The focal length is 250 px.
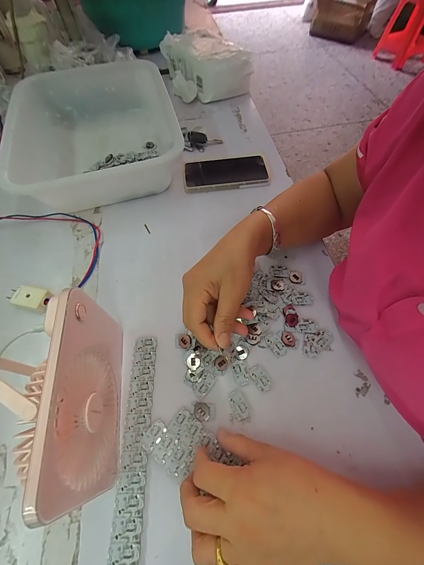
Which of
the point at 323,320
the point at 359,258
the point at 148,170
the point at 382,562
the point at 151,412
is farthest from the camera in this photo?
the point at 148,170

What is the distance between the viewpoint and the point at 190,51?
59.2 centimetres

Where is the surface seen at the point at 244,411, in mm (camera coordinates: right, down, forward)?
(38, 150, 288)

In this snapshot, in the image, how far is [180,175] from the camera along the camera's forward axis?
1.634 feet

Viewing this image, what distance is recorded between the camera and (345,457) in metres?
0.266

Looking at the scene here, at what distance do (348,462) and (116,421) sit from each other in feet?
0.850

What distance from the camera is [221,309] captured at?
0.265m

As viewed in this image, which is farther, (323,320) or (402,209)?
(323,320)

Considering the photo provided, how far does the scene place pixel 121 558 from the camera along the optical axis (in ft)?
0.761

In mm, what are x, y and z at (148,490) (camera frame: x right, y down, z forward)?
(-65, 214, 256)

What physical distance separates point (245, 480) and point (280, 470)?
30 millimetres

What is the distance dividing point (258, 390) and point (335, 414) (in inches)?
3.58

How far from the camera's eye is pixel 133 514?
0.247 meters

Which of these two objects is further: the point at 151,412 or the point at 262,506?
the point at 151,412

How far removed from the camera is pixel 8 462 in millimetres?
279

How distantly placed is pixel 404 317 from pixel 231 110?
0.601 m

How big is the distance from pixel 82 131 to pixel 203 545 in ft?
2.507

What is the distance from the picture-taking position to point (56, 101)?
58.2 centimetres

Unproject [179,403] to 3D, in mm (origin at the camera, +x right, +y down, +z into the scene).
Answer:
(-39, 145, 297)

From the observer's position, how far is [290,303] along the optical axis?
13.86 inches

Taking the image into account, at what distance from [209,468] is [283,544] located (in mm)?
71

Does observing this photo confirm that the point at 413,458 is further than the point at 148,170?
No

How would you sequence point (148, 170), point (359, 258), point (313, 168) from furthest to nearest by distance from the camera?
point (313, 168)
point (148, 170)
point (359, 258)
